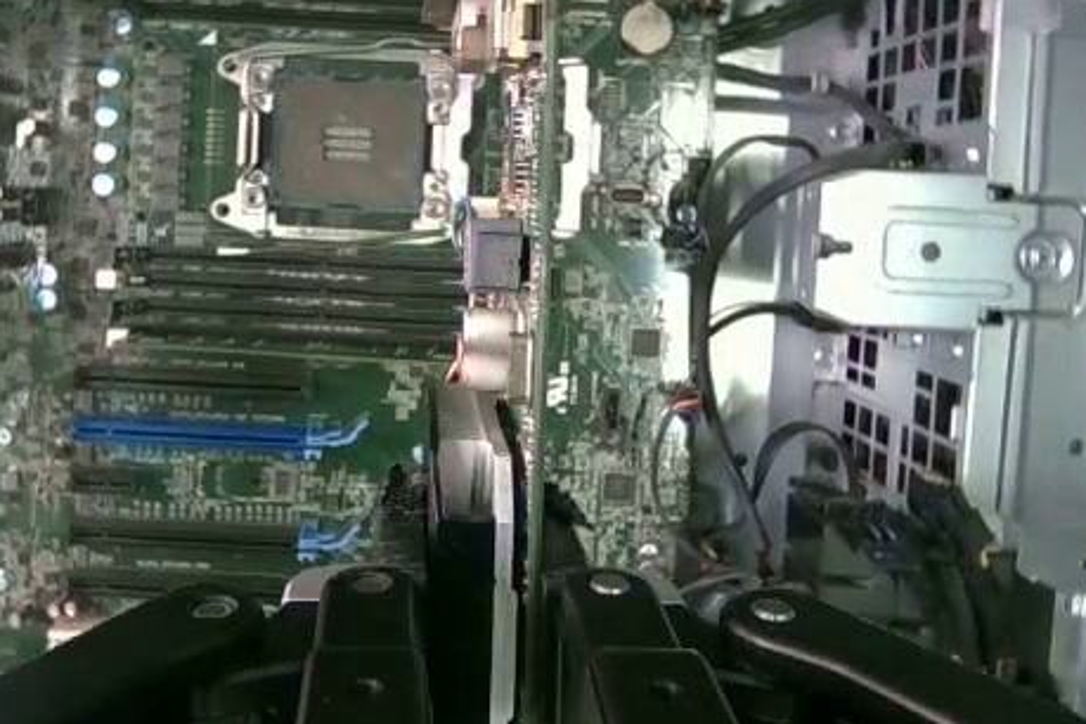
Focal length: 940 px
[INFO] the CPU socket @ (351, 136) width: 8 cm
